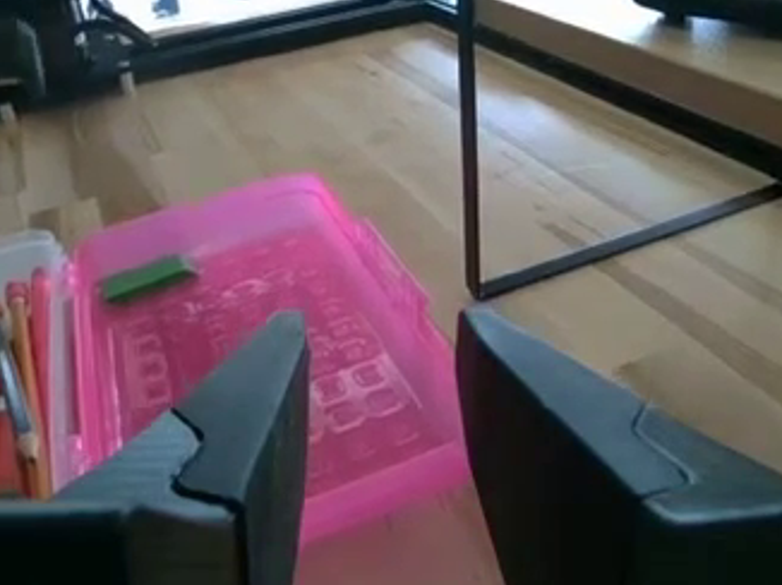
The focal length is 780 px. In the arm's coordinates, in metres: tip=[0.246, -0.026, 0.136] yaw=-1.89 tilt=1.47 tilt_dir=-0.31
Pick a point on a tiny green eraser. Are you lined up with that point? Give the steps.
Tiny green eraser: pixel (147, 276)
Where the gripper would land if lowered vertically: below the image
Gap right in the image ≈ -0.115 m
Gap up in the image ≈ 0.256 m
Image right, in the arm's axes = (cos(yaw), sin(yaw)) = (cos(-1.89), sin(-1.89)) = (-0.314, -0.949)
Image up, in the arm's axes = (-sin(yaw), cos(yaw)) = (0.949, -0.314)
Move = gap right × image right + gap up × image up = -0.115 × (-0.314, -0.949) + 0.256 × (0.949, -0.314) = (0.279, 0.029) m
Goal = tip + move = (0.246, -0.026) + (0.279, 0.029) = (0.525, 0.003) m
Distance to move = √(0.279² + 0.029²) = 0.281 m
Lined up (within 0.02 m)? 0.281 ≥ 0.02, so no
